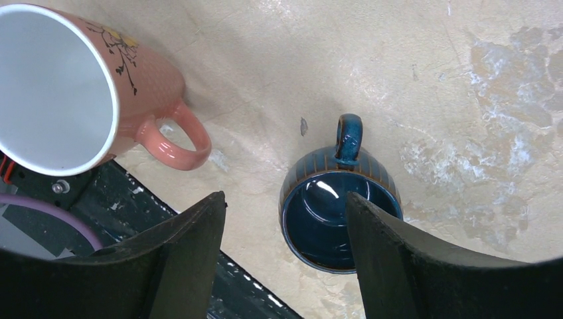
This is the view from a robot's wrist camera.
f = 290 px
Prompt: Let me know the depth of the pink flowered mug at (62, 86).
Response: 184 millimeters

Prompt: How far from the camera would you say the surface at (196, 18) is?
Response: 217 millimeters

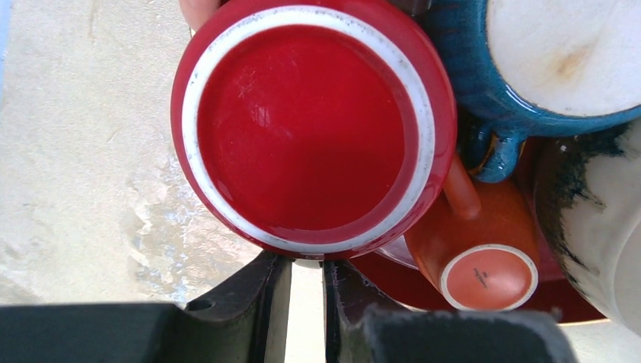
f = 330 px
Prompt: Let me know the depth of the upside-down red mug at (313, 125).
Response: 90 millimeters

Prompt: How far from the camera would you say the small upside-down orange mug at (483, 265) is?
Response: 130 millimeters

